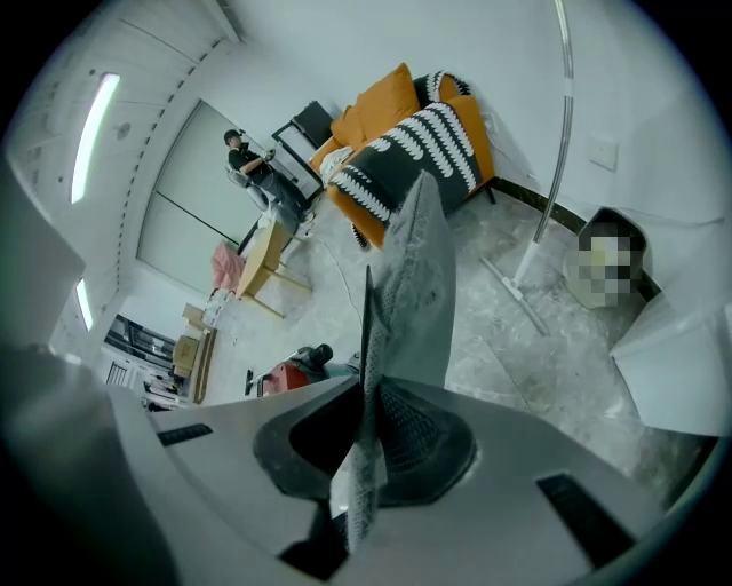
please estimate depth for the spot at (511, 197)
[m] The camera is 0.681 meters from the spot at (511, 197).
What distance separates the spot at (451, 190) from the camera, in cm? Its depth is about 56.0 centimeters.
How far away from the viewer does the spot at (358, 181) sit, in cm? Looks like 50.3 centimeters.
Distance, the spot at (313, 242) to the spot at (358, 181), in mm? It's about 1457 millimeters.
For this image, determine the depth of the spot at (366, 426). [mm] About 91 millimeters.
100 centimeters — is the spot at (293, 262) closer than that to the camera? no
